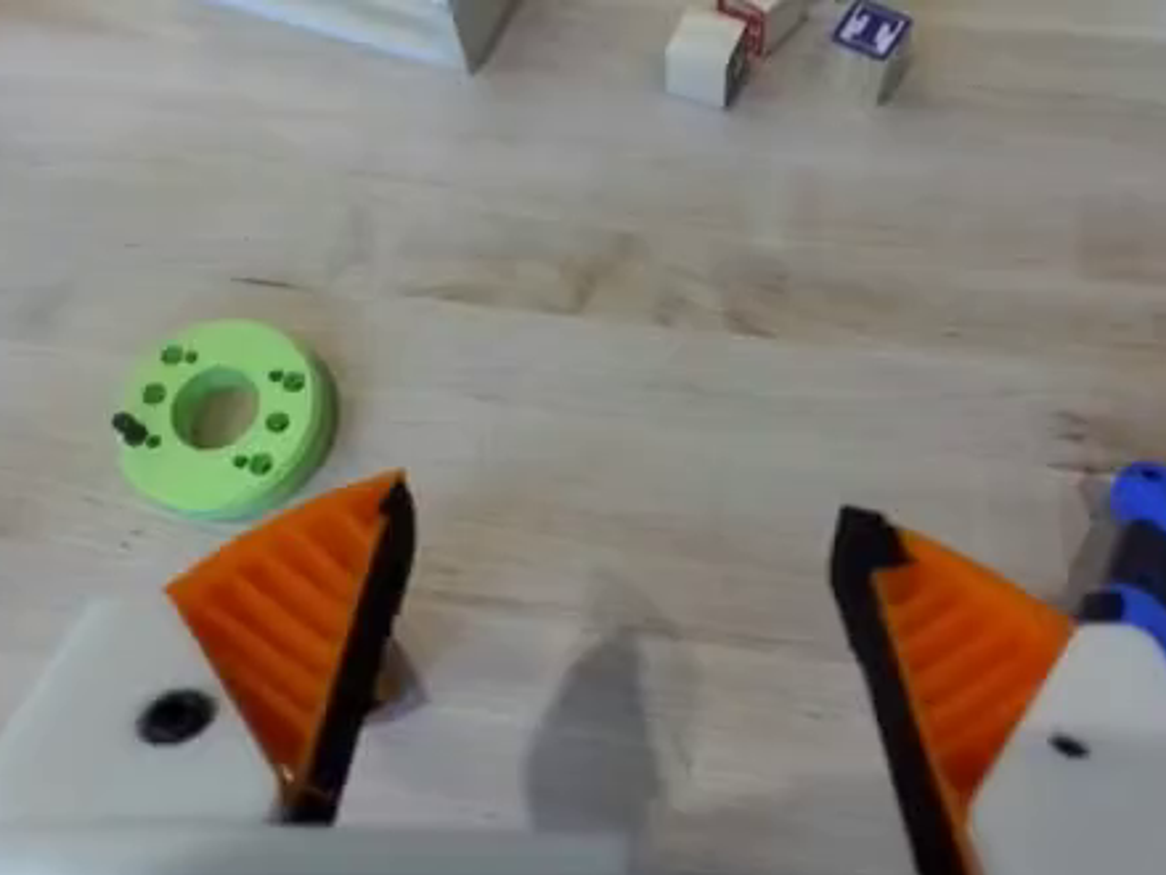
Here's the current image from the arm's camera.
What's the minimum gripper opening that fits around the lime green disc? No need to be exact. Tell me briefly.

9 centimeters, roughly.

